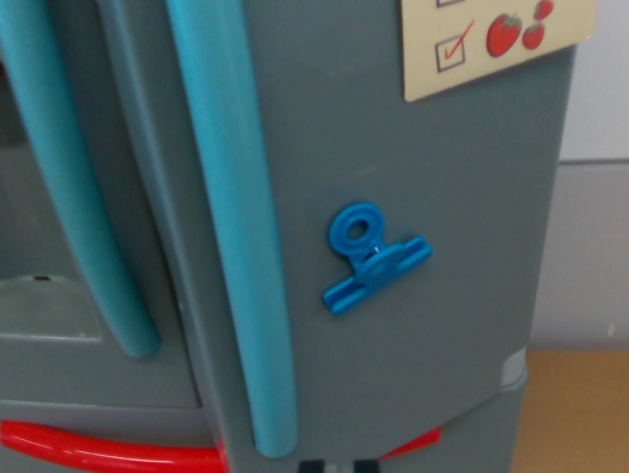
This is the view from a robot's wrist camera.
### I want the one farther from the camera, the checklist sticker near (x=496, y=18) or point (x=62, y=409).
point (x=62, y=409)

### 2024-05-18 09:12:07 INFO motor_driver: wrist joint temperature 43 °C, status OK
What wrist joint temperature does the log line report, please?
43 °C

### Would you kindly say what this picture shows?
It shows a close view of the front of a grey toy-like refrigerator with a clip on its door.

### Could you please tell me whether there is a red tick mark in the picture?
Yes, there is a red tick mark in one of the boxes on the card.

### Estimate the distance between the camera and the point near (x=628, y=443). Answer in inches. Leave out the unit.
21.2

### Depth to the red drawer handle near (x=108, y=450), please. Answer in inches. Leave out the unit.
15.5

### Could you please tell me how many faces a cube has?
A cube has six faces.

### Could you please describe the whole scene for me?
A grey, toy-like refrigerator fills most of the view, with long light-blue upright handles and a glossy red handle lower down. A blue clip and part of a cream card with red fruit pictures are on the right-hand door. To the right of it are a pale wall and a brown surface.

### From this vantage point, how far off is the blue clip near (x=372, y=260) (inches)? Leave out the unit.
10.6

